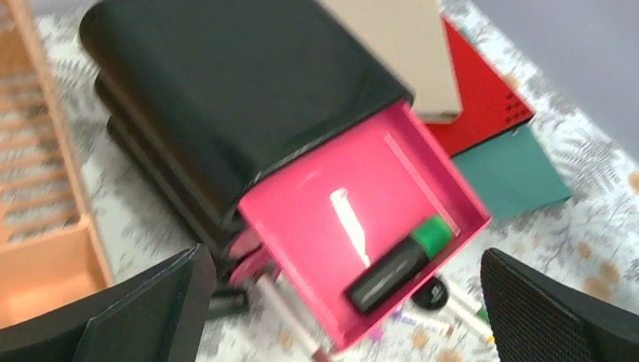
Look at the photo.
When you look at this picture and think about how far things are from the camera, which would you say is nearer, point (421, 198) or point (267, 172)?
Point (267, 172) is closer to the camera.
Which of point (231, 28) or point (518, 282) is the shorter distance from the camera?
That would be point (518, 282).
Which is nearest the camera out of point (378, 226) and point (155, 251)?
Point (378, 226), I think.
